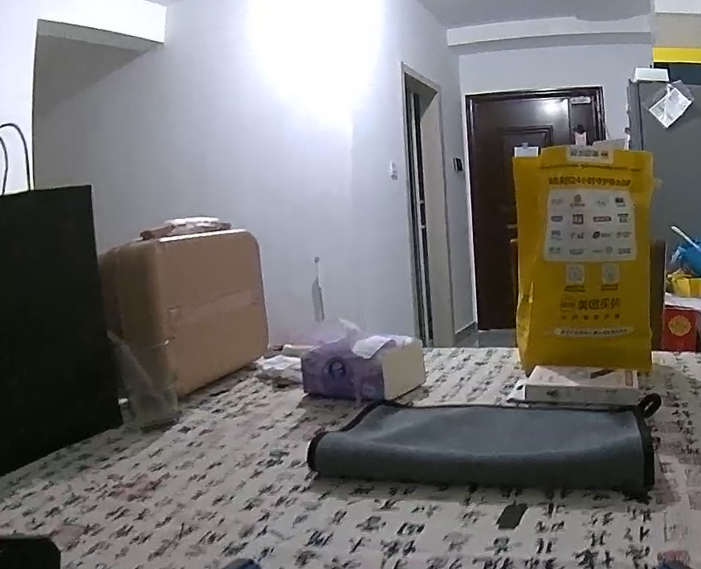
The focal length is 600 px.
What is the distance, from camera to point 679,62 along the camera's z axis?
2.884 metres

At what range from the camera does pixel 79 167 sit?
405.6 cm

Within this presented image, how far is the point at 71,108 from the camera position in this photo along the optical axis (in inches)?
160.24

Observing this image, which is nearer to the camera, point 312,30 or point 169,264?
point 169,264

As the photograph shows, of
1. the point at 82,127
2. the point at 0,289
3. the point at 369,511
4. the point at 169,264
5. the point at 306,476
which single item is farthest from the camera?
the point at 82,127

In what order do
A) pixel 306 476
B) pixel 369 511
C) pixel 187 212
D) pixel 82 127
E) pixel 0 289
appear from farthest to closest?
1. pixel 82 127
2. pixel 187 212
3. pixel 0 289
4. pixel 306 476
5. pixel 369 511

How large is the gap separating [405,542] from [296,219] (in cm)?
303.4

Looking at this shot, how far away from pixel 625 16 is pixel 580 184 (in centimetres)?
433.3

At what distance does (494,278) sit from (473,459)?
469.5cm

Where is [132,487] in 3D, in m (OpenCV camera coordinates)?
(-0.216, 0.181, 0.525)

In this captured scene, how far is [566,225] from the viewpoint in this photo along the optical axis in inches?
27.87

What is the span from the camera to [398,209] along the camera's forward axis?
3777 mm

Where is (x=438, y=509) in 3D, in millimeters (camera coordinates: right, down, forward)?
(63, 164, 413)

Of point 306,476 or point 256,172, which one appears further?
point 256,172

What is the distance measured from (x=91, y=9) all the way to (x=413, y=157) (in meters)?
2.383

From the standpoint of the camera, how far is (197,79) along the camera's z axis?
11.710 feet

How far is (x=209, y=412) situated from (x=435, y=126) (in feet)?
13.394

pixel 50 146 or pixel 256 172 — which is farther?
pixel 50 146

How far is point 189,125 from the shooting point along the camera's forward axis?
3.613 m

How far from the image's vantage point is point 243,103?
3.435 meters

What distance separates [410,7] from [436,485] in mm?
4139

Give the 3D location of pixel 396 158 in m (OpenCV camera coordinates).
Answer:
(0.265, -0.805, 3.741)

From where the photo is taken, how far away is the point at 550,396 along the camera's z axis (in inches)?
24.94
